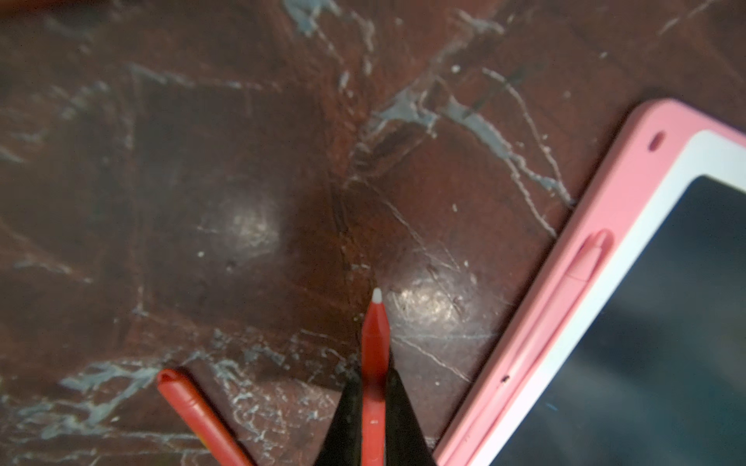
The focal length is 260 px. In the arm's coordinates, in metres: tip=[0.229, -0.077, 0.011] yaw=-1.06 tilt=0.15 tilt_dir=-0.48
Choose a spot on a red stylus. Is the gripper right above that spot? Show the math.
Red stylus: at (374, 346)
Spot straight below the gripper: (372, 379)
Offset right in the image: about 0.001 m
Offset up in the image: about 0.018 m
Image right, in the arm's axes = (cos(yaw), sin(yaw)) = (cos(-1.06), sin(-1.06)) = (0.489, -0.872)
Image up, in the arm's axes = (-sin(yaw), cos(yaw)) = (0.872, 0.489)
Move = offset right * image right + offset up * image up = 0.001 * (0.489, -0.872) + 0.018 * (0.872, 0.489) = (0.016, 0.008) m
Target = tip + move = (0.229, -0.077) + (0.016, 0.008) = (0.245, -0.069) m
Distance to move = sqrt(0.016^2 + 0.008^2) = 0.018 m
Lined up (within 0.02 m)? 0.018 < 0.02, so yes
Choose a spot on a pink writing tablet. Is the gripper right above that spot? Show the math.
Pink writing tablet: at (541, 322)
Spot straight below the gripper: (372, 379)
Offset right in the image: about 0.056 m
Offset up in the image: about 0.024 m
Image right, in the arm's axes = (cos(yaw), sin(yaw)) = (cos(-1.06), sin(-1.06)) = (0.489, -0.872)
Image up, in the arm's axes = (-sin(yaw), cos(yaw)) = (0.872, 0.489)
Move = offset right * image right + offset up * image up = 0.056 * (0.489, -0.872) + 0.024 * (0.872, 0.489) = (0.048, -0.037) m
Target = tip + move = (0.229, -0.077) + (0.048, -0.037) = (0.277, -0.114) m
Distance to move = sqrt(0.048^2 + (-0.037)^2) = 0.061 m
Lined up (within 0.02 m)? 0.061 >= 0.02, so no
